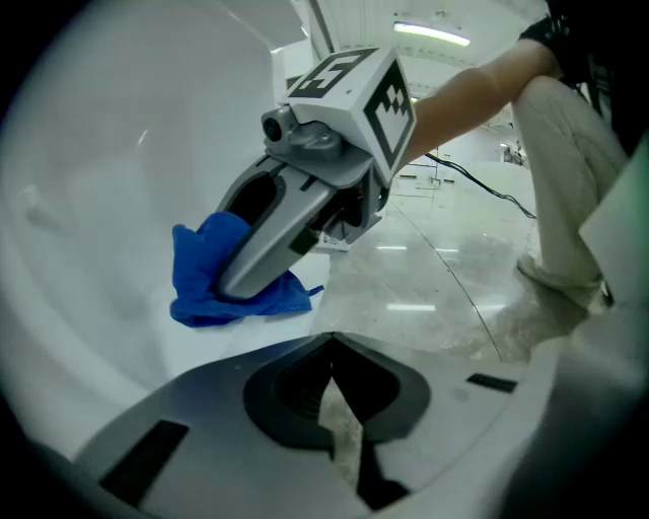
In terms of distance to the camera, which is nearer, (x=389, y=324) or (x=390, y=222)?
(x=389, y=324)

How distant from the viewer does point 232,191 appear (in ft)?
0.415

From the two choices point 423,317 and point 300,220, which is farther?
point 423,317

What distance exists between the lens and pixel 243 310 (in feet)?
0.369

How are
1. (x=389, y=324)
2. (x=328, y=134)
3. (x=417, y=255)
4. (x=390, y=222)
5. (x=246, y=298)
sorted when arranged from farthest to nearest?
(x=390, y=222) > (x=417, y=255) > (x=389, y=324) > (x=246, y=298) > (x=328, y=134)

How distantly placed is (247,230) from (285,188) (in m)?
0.041

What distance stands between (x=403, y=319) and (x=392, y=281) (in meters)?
0.084

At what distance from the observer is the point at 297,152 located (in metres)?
0.101

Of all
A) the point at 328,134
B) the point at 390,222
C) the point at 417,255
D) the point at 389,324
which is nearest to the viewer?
the point at 328,134

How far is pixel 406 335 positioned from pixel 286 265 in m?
0.174

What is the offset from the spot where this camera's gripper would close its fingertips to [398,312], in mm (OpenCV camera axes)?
(97, 26, 95)

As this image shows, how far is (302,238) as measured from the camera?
105 mm

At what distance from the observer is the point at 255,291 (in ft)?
0.368

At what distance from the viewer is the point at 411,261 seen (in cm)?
31.3

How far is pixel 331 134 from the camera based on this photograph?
8.9 centimetres

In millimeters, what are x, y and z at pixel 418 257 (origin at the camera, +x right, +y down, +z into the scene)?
(211, 0, 320)

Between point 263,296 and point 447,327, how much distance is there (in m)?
0.235

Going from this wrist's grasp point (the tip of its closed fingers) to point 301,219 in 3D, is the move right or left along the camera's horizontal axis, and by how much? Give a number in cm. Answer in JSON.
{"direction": "left", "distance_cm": 2.4}

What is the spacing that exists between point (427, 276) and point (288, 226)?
0.282 metres

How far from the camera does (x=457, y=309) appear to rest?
189mm

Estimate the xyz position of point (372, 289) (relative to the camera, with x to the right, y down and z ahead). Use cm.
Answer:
(7.9, 5.3, 25.1)

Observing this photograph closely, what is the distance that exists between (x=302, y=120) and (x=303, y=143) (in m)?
0.025

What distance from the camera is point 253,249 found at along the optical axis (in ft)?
0.326

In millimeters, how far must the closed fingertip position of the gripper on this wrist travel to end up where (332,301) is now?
126

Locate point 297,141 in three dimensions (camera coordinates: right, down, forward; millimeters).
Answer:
(-21, -87, 96)

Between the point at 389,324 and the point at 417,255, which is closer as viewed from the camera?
the point at 389,324

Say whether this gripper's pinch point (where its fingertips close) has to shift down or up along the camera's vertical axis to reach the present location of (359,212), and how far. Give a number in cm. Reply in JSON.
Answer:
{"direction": "up", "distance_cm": 9.2}
